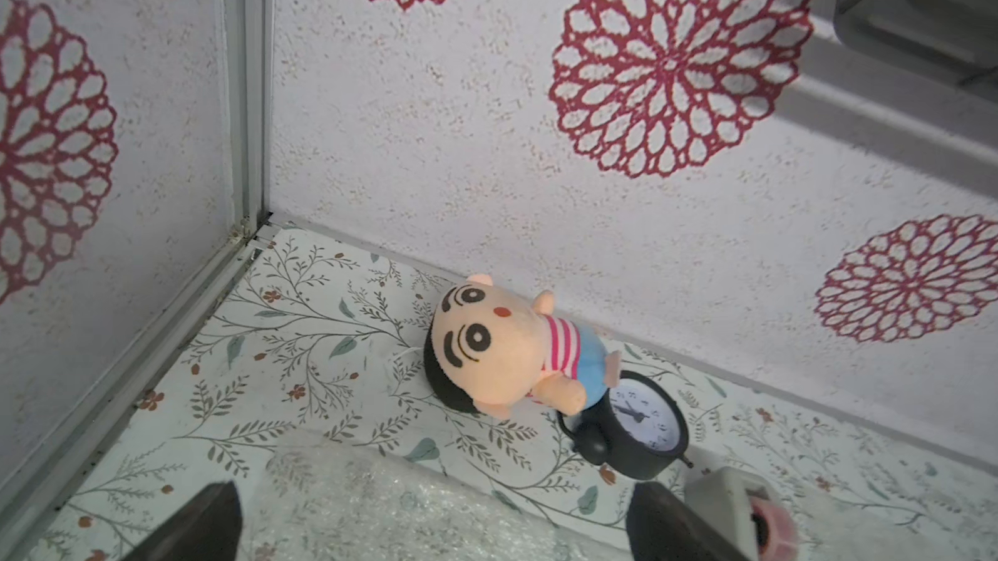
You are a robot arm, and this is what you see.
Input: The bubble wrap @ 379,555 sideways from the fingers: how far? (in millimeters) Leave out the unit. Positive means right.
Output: -44
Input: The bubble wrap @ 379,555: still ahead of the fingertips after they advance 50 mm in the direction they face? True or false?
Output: True.
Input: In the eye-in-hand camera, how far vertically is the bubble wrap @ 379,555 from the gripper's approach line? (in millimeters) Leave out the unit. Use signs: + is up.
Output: -204
